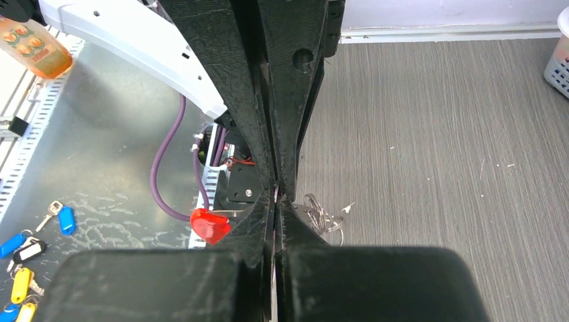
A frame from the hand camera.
Tell me how far into the scene the point at 247,115 sits, measured from the camera. Report lengths in mm.
It's 121 millimetres away.
What's the distance from my viewpoint to the point at 447,19, in mm?
It's about 560 millimetres away.
From the point at 364,235, how far is the point at 132,245, in mm?
That's roughly 341 millimetres.
So how far away from us is the point at 364,235 in this picture, in mm?
That's 403 millimetres.
distance from camera to the point at 394,147, in mm?
That's 450 millimetres.
Tell me the distance between the camera and the point at 357,206. Report lengths in mm.
Depth: 420 millimetres.
